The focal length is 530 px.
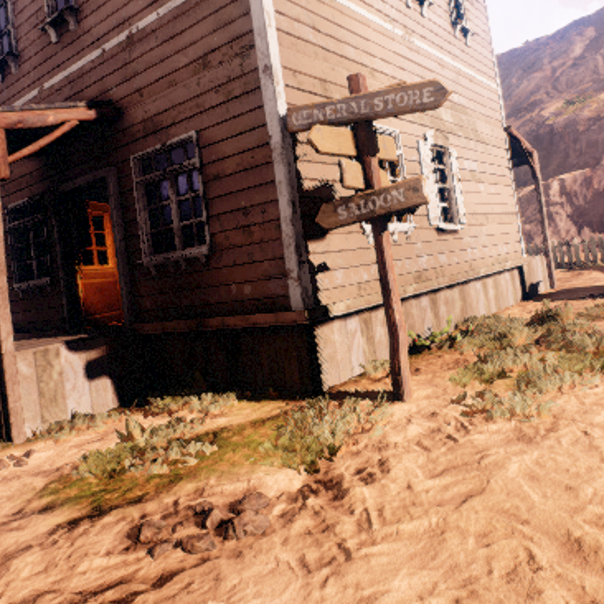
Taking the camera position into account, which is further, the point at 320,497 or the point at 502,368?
the point at 502,368

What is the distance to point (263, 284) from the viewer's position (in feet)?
20.1

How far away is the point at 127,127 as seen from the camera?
7.40 metres

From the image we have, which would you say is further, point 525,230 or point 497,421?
point 525,230

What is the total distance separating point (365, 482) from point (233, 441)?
1.62 metres

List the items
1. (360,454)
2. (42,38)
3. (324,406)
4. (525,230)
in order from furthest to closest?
(525,230) > (42,38) > (324,406) > (360,454)

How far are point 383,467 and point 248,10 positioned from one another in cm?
496

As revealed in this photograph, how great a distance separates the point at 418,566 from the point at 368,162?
11.6 ft

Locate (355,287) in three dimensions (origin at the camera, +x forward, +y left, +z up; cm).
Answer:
(657, -69, 19)

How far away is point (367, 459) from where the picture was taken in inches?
153

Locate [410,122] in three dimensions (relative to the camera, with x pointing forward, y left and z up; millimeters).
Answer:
(8047, -1735, 2857)

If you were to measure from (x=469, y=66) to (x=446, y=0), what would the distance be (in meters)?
1.39

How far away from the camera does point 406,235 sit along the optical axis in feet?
25.0

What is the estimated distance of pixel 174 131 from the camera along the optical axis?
679 cm

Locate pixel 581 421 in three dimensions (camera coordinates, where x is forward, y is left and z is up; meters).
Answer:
(3.90, -2.10, -0.88)

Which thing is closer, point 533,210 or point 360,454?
point 360,454

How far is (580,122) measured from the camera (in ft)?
85.8

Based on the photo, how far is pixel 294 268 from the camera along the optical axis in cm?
576

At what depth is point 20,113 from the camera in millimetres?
6577

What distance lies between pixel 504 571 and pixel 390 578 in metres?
0.53

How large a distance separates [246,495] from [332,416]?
4.76ft

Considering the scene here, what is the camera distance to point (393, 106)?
15.7ft

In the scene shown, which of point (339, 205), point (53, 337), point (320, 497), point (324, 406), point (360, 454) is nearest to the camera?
point (320, 497)
